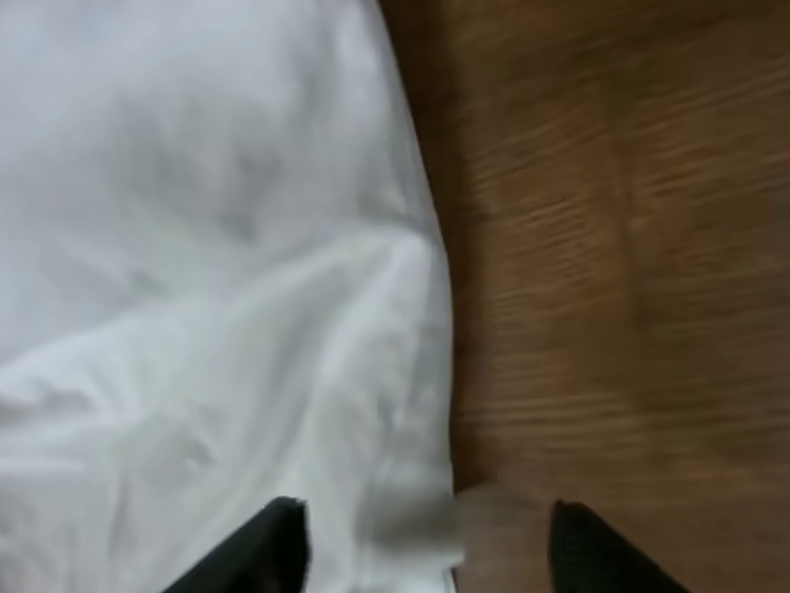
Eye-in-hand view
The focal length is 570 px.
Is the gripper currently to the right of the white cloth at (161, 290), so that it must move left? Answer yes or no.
yes
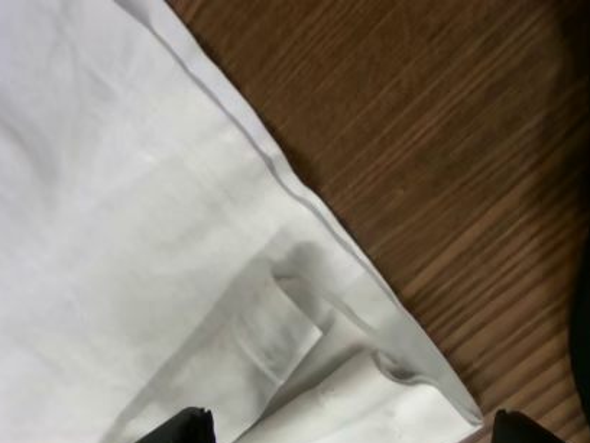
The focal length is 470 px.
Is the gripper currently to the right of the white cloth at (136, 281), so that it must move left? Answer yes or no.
yes
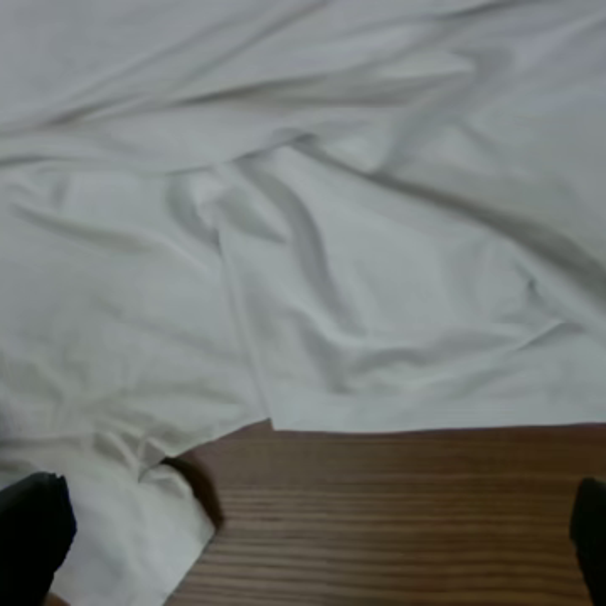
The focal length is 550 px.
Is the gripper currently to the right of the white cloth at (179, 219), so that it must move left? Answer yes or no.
yes
